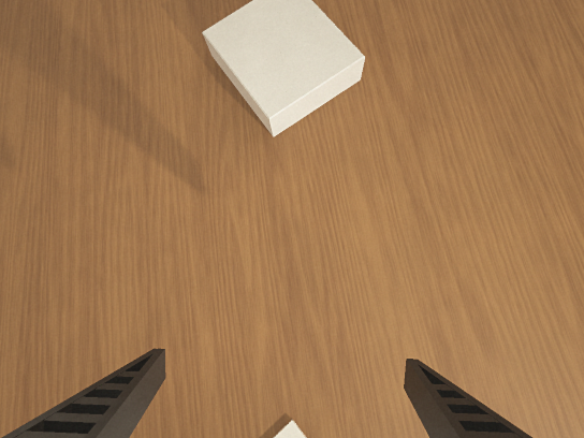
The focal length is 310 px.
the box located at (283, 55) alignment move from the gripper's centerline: Left 0.2cm, up 15.4cm
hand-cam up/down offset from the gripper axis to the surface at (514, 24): Up 18.3cm
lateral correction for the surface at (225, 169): Left
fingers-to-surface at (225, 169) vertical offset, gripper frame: Up 8.0cm
